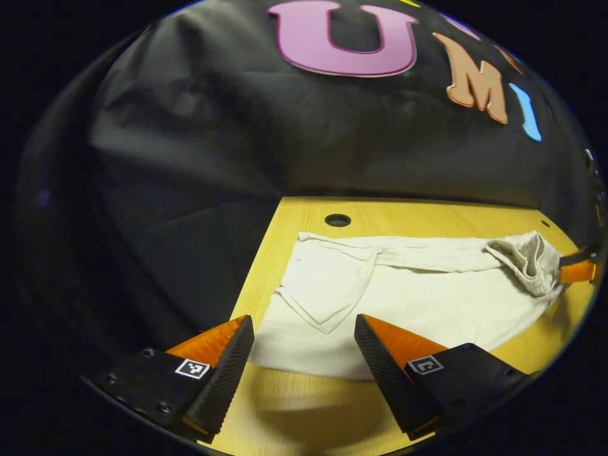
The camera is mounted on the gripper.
**Question:** How far away does the point at (243, 301) sit from the point where this was shot? A rough figure will do. Write numbers in words.
**Answer:** Twenty-one centimetres

**Question:** By what amount is the point at (378, 165) deeper than the point at (271, 383)? A rough figure will do. Write numbers in words.
**Answer:** Thirty-one centimetres

**Question:** the depth at the point at (344, 109)? A rough figure will do. Write numbers in words.
**Answer:** Thirty-four centimetres

**Question:** Please tell me the depth of the point at (260, 278) as seen from the camera. A rough figure will do. Write numbers in words.
**Answer:** Twenty-five centimetres

